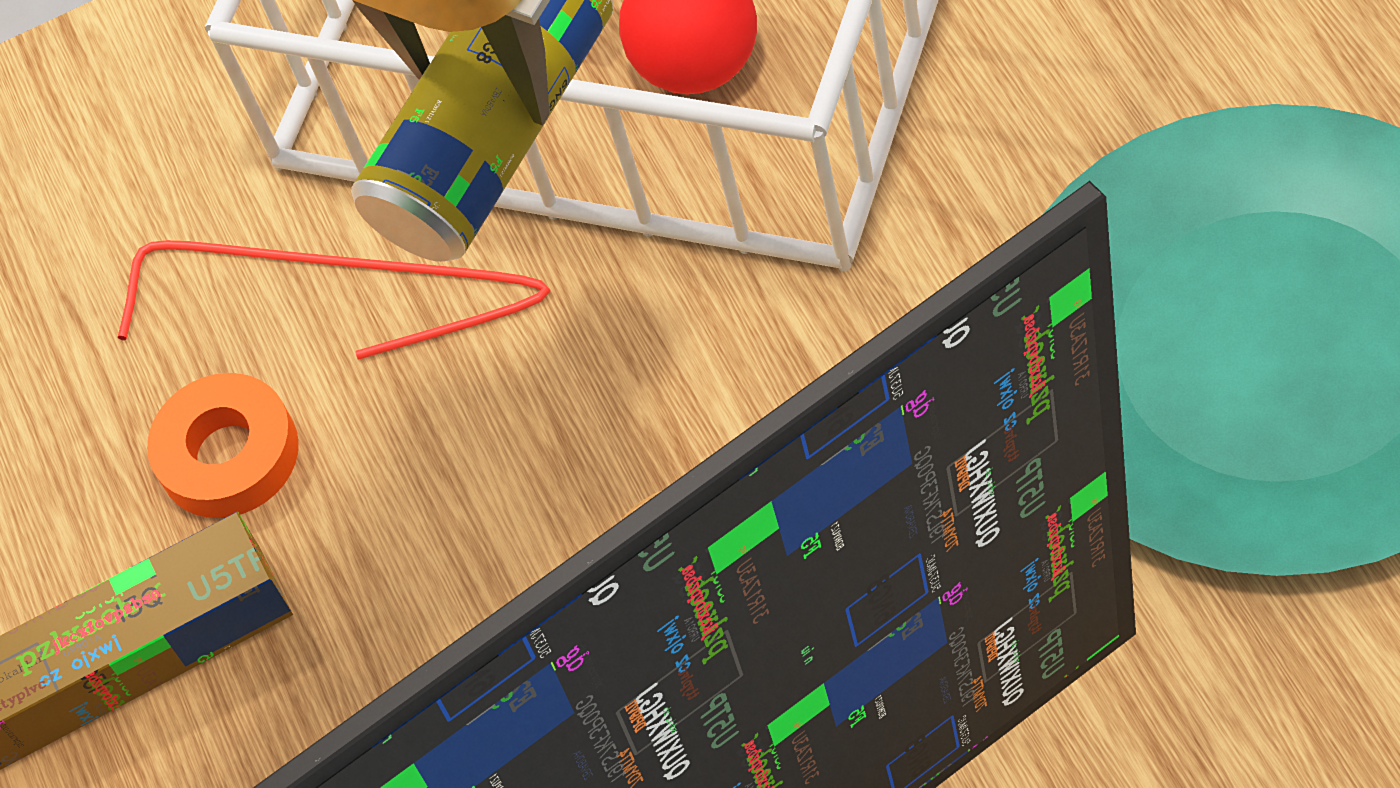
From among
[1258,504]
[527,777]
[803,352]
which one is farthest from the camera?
[803,352]

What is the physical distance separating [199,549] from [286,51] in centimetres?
24.4

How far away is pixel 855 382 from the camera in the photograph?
905mm

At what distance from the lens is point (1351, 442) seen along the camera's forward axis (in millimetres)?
1359

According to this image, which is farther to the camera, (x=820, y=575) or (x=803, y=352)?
(x=803, y=352)

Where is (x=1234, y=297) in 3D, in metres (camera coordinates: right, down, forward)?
(0.254, -0.046, 1.407)

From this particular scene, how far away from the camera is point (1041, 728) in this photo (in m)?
1.317

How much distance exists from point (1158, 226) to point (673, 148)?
251 millimetres

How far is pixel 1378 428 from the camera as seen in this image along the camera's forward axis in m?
1.361

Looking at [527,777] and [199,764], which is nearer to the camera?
[527,777]

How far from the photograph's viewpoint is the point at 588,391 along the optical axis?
1.442 m

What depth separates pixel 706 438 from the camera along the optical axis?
4.653ft

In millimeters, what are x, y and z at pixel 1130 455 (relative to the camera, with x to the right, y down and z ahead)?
(199, 28, 1367)

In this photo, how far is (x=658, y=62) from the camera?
148.0cm

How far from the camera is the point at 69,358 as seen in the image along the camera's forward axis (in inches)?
59.04

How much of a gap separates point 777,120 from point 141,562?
36.2 cm

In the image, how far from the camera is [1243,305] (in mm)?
1404

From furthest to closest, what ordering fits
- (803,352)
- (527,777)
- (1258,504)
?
1. (803,352)
2. (1258,504)
3. (527,777)

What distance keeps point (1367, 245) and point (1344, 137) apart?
5.7 centimetres

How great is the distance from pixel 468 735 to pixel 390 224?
0.351m

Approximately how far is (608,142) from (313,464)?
0.744 feet

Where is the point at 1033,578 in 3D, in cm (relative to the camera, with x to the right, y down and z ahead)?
(12.3, 6.8, 108.9)
